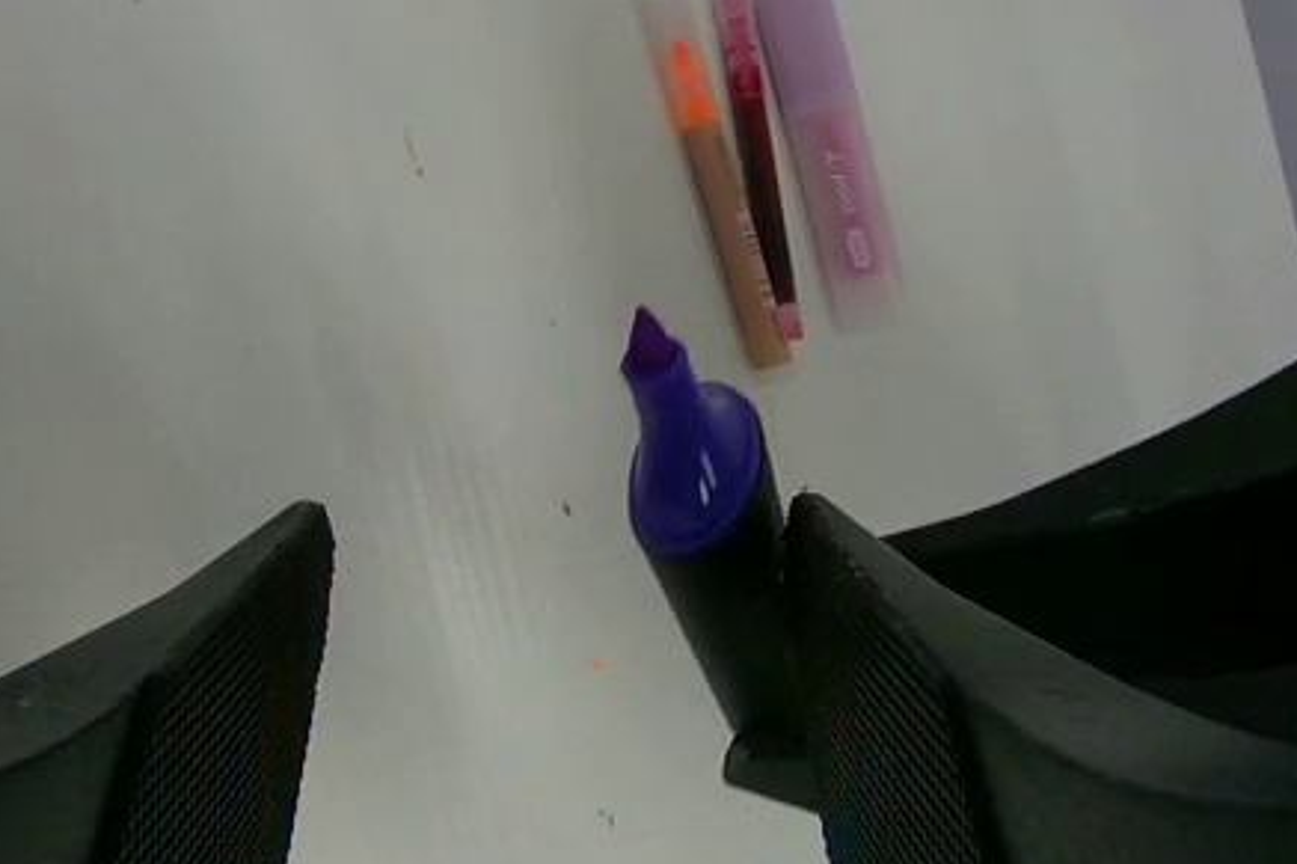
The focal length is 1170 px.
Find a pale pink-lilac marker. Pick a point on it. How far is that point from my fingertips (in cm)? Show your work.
Where the fingertips would meet: at (550, 525), depth ≈ 14.9 cm
Pale pink-lilac marker: at (805, 54), depth ≈ 36.9 cm
Ahead = object depth - fingertip depth = 36.9 - 14.9 = 22.0 cm
Right of the fingertips ≈ 7.9 cm
Down from the fingertips ≈ -12.1 cm
Distance = √(ahead² + right² + down²) = √(22.0² + 7.9² + (-12.1)²) = 26.3 cm
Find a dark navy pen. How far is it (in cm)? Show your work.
Position in the image: (701, 491)
Edge pixels: (632, 530), (778, 506)
Apparent size = √((778 - 632)² + (530 - 506)²) = 148 px
Actual size ≈ 1.8 cm
Distance = focal length · actual size / apparent size = 1170 · 1.8 / 148 = 14.2 cm
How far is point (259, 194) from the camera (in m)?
0.259
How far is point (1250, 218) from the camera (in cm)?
61.1
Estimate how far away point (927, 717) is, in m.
0.090
